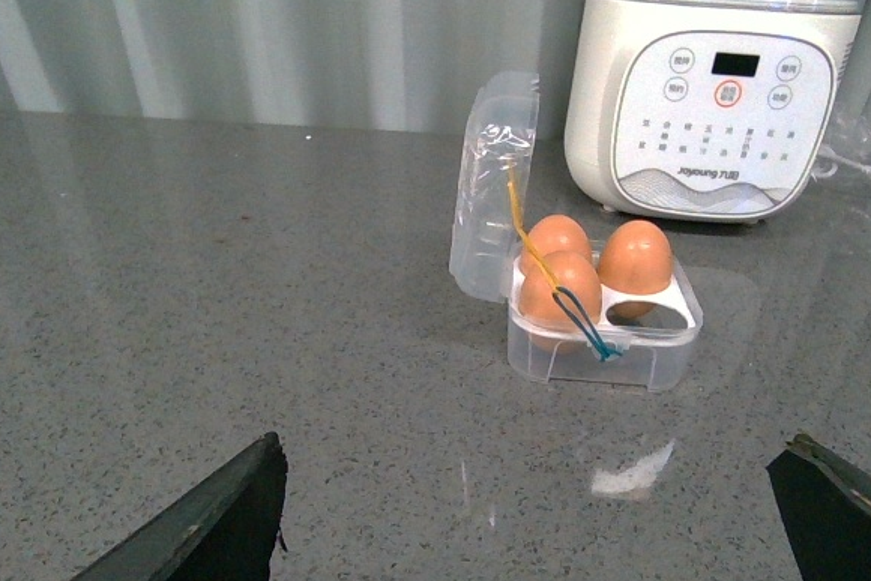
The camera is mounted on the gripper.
Q: Lining up with the white appliance — what's the left/right and up/down move for the gripper?
A: The offset is 6.2 inches to the right and 0.9 inches up.
